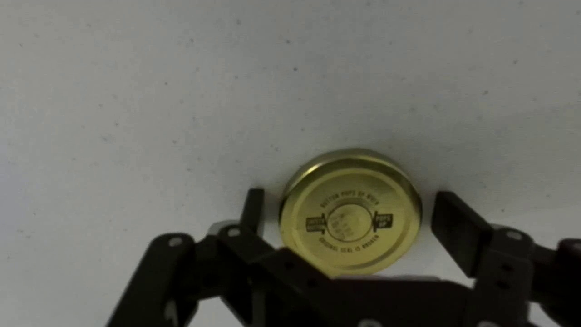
* **deeper of the lid at pixel <350, 222> and point <380, 30>:** The lid at pixel <350, 222>.
* **farthest of point <468, 219> and point <547, 202>:** Point <547, 202>.
* **depth separation point <547, 251> to point <107, 143>:** 28 mm.
* **distance from the lid at pixel <350, 222> to point <380, 30>:** 84 mm.
* **sensor-to-point <557, 187> distance:** 156 mm.
* **point <383, 123> camera depth:** 142 mm.
